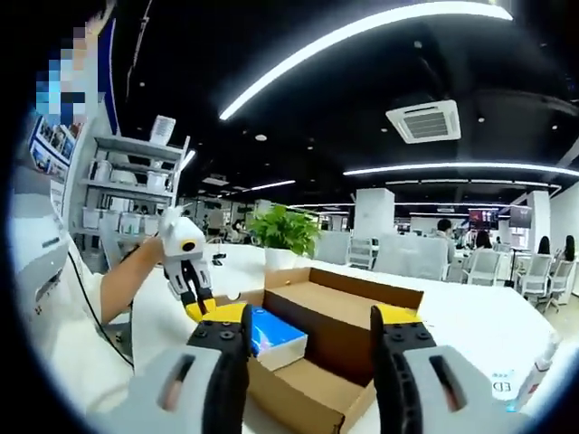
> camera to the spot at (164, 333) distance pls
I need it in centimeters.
24.6 cm
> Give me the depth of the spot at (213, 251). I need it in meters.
1.307 m
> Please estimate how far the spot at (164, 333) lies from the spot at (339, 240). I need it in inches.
77.5 in
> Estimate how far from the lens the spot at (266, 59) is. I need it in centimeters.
147.3 cm
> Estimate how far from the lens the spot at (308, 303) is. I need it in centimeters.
33.1 cm
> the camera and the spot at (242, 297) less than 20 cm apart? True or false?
false
